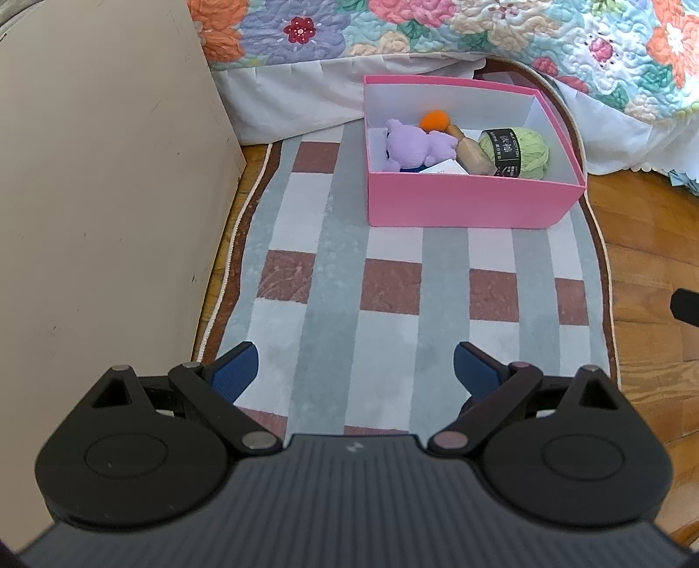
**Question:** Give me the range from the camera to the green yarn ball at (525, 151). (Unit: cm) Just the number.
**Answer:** 39.0

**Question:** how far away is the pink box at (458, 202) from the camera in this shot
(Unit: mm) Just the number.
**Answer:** 366

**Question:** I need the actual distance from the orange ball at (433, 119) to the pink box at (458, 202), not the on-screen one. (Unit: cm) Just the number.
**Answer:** 17.0

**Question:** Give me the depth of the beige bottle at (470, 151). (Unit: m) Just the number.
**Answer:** 0.404

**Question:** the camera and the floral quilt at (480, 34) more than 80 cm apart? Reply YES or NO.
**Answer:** NO

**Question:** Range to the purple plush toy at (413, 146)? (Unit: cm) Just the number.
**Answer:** 41.8

